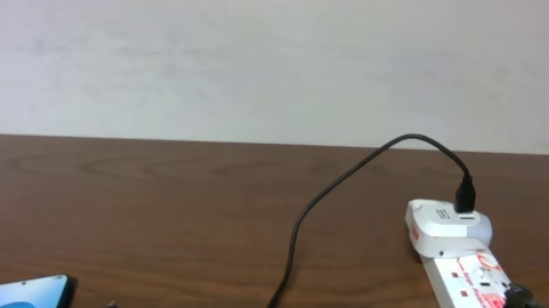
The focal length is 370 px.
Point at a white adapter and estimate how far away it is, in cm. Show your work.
Position in the image: (450, 235)
Edges: (436, 297), (501, 269)
Apparent size = √((501 - 436)² + (297 - 269)²) = 71 px
Real size ≈ 6.1 cm
Distance = focal length × real size / apparent size = 370 × 6.1 / 71 = 31.8 cm
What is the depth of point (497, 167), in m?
0.544
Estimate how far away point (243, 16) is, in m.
0.518
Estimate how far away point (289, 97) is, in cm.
57.3
